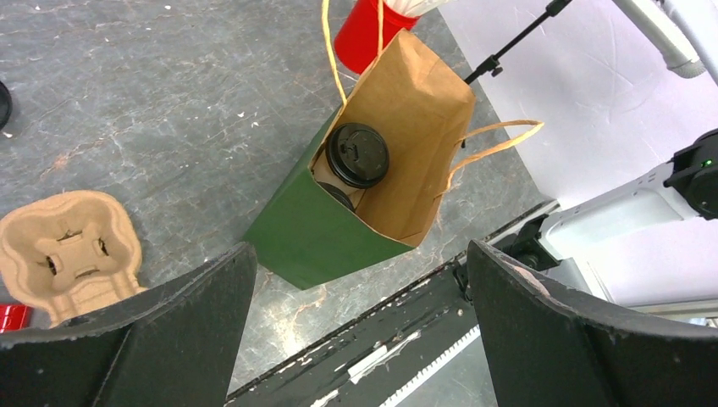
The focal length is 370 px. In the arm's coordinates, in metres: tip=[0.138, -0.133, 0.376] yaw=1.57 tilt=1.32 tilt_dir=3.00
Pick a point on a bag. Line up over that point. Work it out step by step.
Bag: at (317, 242)
Spot straight below the gripper: (225, 324)
Offset right in the image ≈ 0.052 m
Offset up in the image ≈ 0.064 m
Image right, in the arm's axes = (cos(yaw), sin(yaw)) = (cos(1.57), sin(1.57)) = (0.001, 1.000)
Image up, in the arm's axes = (-sin(yaw), cos(yaw)) = (-1.000, 0.001)
Move = offset right * image right + offset up * image up = 0.052 * (0.001, 1.000) + 0.064 * (-1.000, 0.001) = (-0.064, 0.052) m
New position = tip + move = (0.138, -0.133) + (-0.064, 0.052) = (0.074, -0.081) m
Length of the move = sqrt((-0.064)^2 + 0.052^2) = 0.082 m
Lined up before moving (within 0.02 m)? 0.082 >= 0.02, so no
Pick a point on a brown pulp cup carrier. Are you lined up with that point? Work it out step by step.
Brown pulp cup carrier: at (70, 252)
Spot straight below the gripper: (225, 324)
Offset right in the image ≈ -0.168 m
Offset up in the image ≈ 0.063 m
Image right, in the arm's axes = (cos(yaw), sin(yaw)) = (cos(1.57), sin(1.57)) = (0.001, 1.000)
Image up, in the arm's axes = (-sin(yaw), cos(yaw)) = (-1.000, 0.001)
Move = offset right * image right + offset up * image up = -0.168 * (0.001, 1.000) + 0.063 * (-1.000, 0.001) = (-0.063, -0.168) m
New position = tip + move = (0.138, -0.133) + (-0.063, -0.168) = (0.075, -0.301) m
Length of the move = sqrt((-0.063)^2 + (-0.168)^2) = 0.179 m
Lined up (within 0.02 m)? 0.179 >= 0.02, so no
